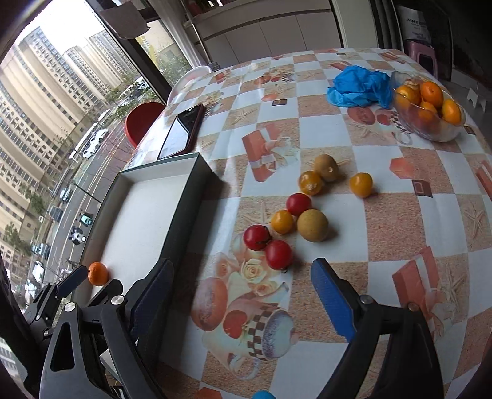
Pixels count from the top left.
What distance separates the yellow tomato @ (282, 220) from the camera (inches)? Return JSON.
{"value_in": 6.2}
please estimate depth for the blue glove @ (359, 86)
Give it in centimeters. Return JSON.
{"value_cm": 19.2}
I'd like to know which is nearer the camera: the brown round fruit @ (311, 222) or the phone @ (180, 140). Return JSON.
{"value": "brown round fruit"}
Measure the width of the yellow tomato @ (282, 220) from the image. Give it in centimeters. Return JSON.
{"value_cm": 2.0}
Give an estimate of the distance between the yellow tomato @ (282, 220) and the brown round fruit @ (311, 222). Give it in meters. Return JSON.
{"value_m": 0.027}
